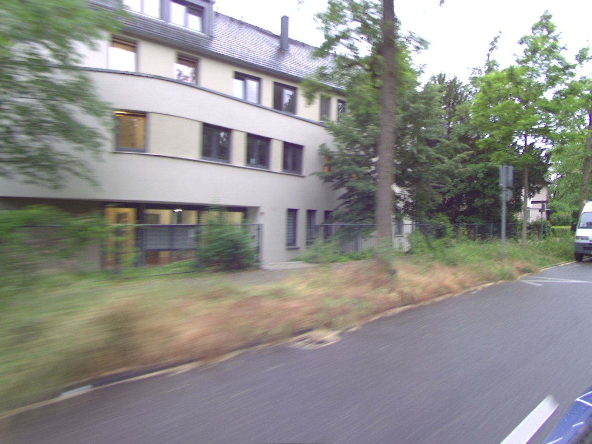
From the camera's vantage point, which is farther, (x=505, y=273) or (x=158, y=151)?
(x=158, y=151)

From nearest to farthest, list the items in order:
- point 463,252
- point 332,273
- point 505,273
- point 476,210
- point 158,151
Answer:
1. point 332,273
2. point 463,252
3. point 505,273
4. point 158,151
5. point 476,210

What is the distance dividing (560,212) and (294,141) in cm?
4250

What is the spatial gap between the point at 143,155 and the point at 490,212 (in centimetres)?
2009

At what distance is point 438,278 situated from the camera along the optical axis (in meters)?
8.14

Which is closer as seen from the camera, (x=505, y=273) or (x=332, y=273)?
(x=332, y=273)

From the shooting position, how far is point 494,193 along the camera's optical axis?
859 inches

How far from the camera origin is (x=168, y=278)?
27.7ft

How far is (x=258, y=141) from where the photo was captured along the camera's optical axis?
695 inches

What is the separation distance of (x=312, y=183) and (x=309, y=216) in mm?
1594

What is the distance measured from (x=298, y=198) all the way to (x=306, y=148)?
2349 mm

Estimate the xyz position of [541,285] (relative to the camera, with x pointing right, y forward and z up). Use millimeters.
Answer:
(5879, 8859, -1468)

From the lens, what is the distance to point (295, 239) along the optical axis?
55.2 feet

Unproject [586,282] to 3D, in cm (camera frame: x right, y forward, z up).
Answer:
(733, 936, -146)

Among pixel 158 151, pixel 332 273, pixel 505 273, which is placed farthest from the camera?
pixel 158 151

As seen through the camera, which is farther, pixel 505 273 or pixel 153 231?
pixel 153 231

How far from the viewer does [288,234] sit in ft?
55.3

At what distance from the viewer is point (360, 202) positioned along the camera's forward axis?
15.0m

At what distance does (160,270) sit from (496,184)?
2006cm

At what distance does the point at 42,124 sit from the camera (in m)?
9.34

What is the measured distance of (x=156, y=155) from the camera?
1216cm

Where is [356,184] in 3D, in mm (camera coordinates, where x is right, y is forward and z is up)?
(2247, 13640, 1328)

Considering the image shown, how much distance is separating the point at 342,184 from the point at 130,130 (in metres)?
9.31
